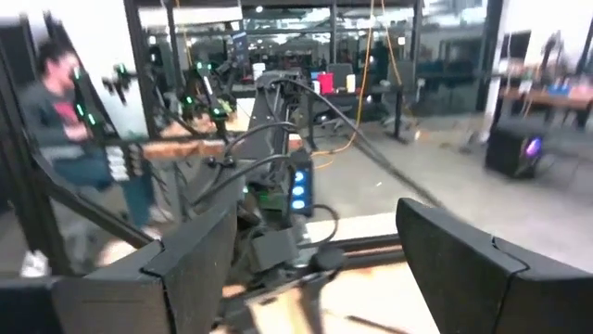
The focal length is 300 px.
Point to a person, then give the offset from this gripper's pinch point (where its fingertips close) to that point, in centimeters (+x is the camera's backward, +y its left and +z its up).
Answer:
(56, 122), offset (-169.0, 145.5, 27.1)

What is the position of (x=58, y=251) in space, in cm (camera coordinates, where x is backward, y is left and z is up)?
(-47.8, 38.0, -14.1)

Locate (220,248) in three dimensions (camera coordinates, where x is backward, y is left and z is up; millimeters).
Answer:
(-89, 22, -25)

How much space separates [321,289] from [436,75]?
5.01m

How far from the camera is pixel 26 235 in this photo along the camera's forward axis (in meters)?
0.46

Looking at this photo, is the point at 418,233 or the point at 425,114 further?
the point at 425,114

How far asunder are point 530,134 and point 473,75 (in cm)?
221.7

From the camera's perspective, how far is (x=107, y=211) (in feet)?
1.56

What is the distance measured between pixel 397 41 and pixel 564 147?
2.59 meters

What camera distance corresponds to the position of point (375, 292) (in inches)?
20.04

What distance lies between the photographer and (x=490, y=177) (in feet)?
9.90

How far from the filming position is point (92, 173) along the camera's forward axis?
1898 mm

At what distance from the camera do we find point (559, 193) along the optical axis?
262.3cm

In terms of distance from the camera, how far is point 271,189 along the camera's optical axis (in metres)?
0.37

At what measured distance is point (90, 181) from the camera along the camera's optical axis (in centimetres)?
190.8

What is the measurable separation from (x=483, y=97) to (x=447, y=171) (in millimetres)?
2260

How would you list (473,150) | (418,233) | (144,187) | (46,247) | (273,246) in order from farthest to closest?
1. (473,150)
2. (144,187)
3. (46,247)
4. (273,246)
5. (418,233)

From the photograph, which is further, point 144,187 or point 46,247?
point 144,187
